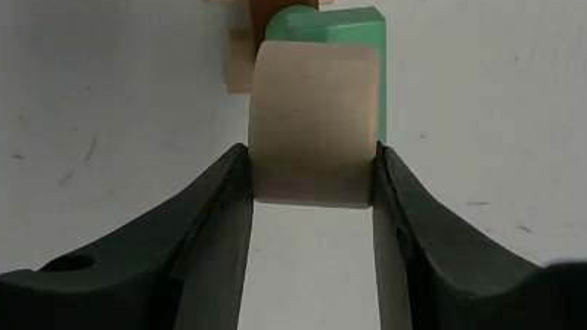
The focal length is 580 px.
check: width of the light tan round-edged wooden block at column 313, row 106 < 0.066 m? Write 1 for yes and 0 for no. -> 1
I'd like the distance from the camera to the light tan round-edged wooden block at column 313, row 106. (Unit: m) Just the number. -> 0.140
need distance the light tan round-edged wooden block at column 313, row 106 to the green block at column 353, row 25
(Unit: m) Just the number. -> 0.045
